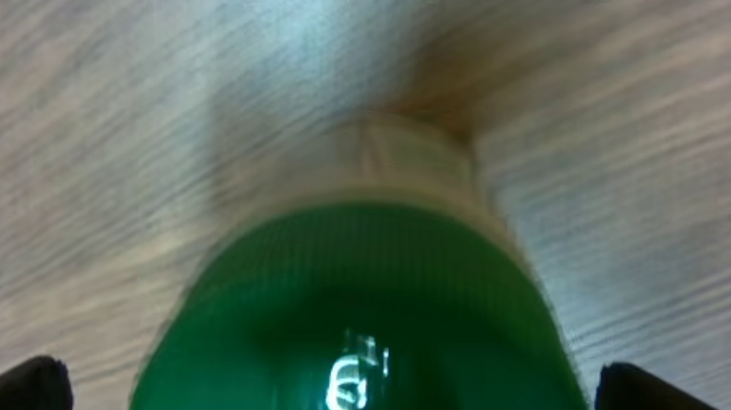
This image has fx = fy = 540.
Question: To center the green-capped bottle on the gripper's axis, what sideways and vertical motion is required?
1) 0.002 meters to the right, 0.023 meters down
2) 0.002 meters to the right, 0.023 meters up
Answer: 2) 0.002 meters to the right, 0.023 meters up

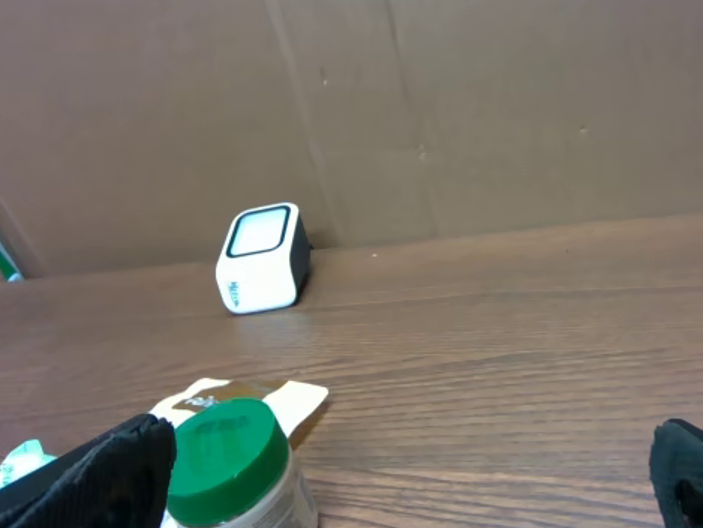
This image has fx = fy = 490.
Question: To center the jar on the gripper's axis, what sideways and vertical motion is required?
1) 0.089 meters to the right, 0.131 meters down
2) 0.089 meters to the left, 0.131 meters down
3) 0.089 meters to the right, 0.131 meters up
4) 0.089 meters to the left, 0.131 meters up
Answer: 2) 0.089 meters to the left, 0.131 meters down

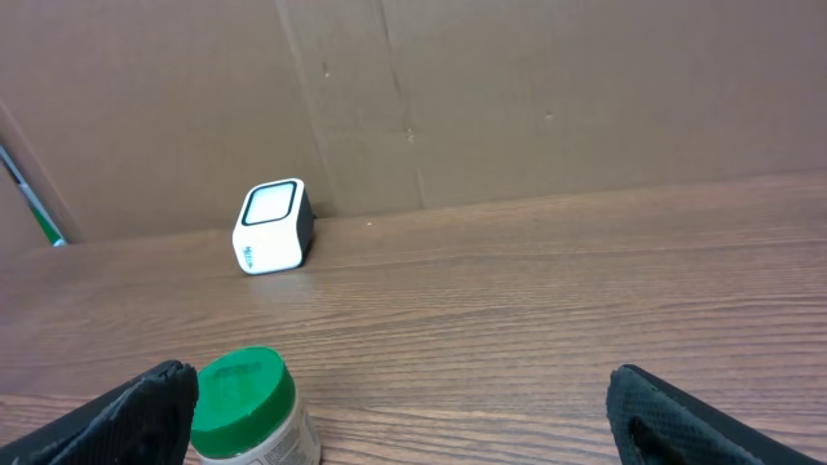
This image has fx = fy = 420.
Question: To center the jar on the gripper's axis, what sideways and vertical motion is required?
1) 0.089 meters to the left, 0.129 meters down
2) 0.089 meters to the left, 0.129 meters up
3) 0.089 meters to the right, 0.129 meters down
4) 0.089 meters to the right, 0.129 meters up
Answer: 1) 0.089 meters to the left, 0.129 meters down

